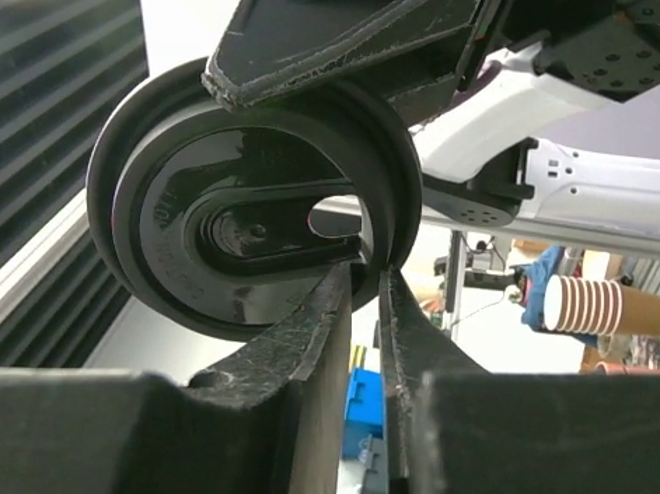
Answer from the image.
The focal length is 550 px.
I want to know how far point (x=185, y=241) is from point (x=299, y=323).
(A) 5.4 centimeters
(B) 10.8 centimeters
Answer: (A)
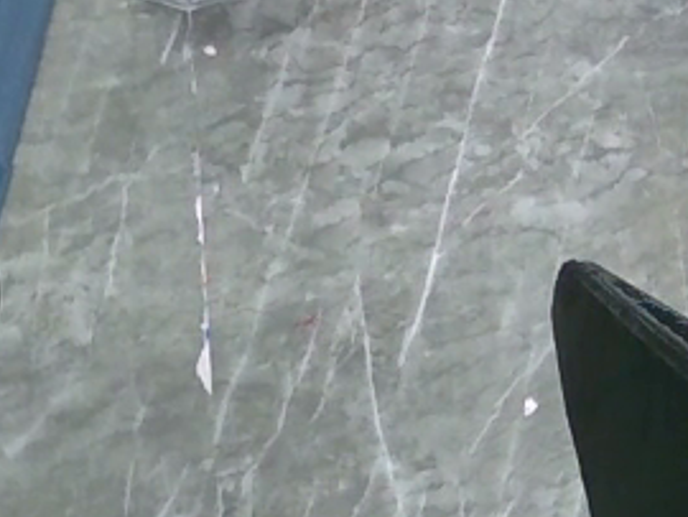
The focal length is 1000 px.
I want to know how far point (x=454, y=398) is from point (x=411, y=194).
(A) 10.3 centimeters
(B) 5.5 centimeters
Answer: (A)
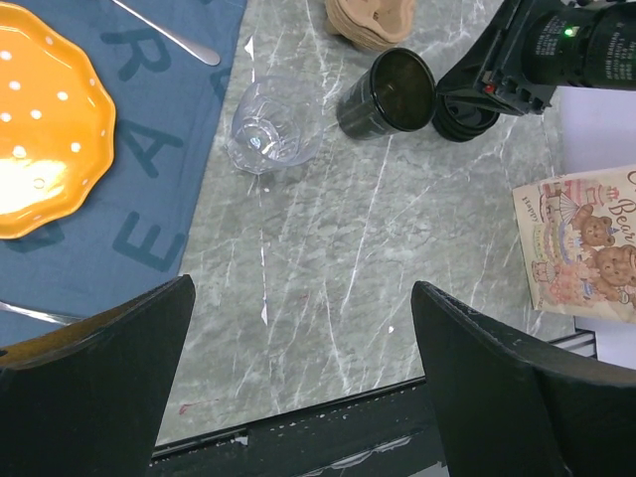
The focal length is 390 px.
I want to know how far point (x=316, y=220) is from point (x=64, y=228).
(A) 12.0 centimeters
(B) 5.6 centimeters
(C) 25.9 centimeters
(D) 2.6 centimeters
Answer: (C)
